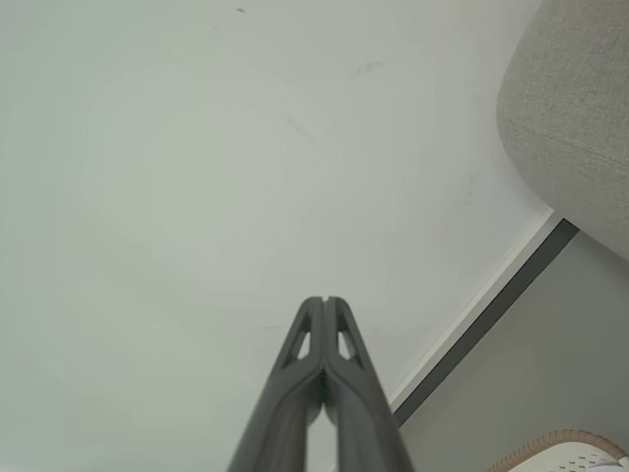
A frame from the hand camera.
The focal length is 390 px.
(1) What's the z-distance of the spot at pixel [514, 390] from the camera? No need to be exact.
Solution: Approx. 23 inches
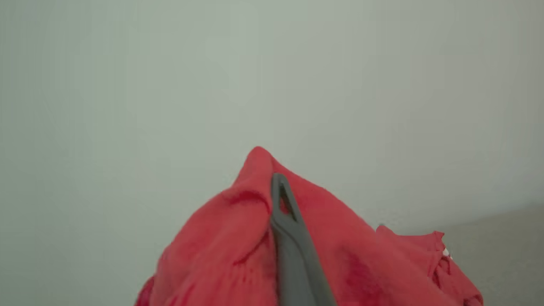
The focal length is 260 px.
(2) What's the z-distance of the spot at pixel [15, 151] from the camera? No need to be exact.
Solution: Approx. 21 inches
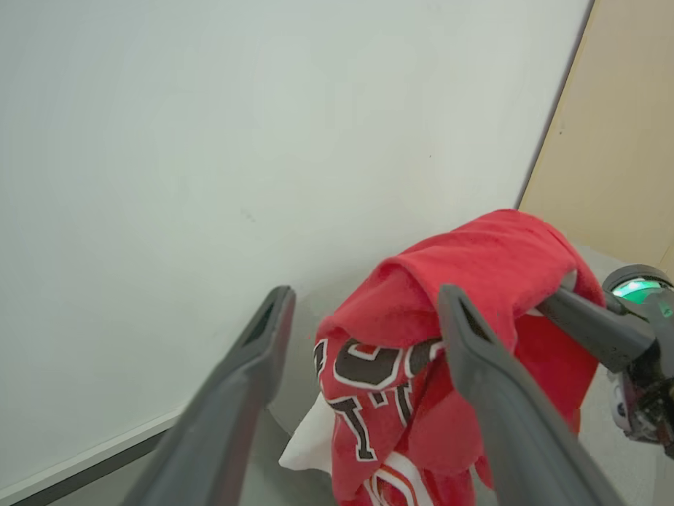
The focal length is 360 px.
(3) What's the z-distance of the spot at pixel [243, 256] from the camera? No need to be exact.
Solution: Approx. 25 inches
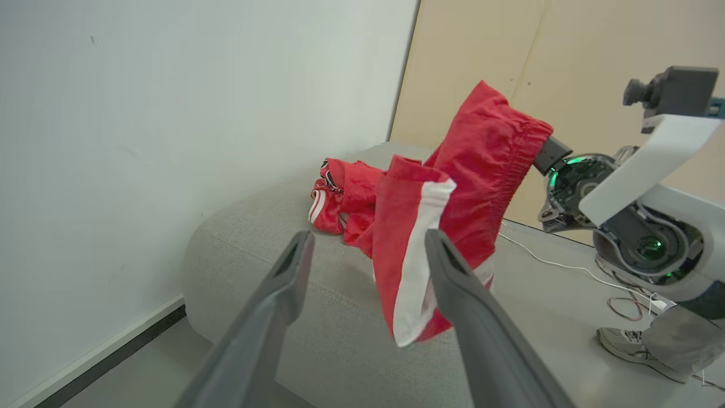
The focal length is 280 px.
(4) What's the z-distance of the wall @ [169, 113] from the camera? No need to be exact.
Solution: Approx. 20 inches
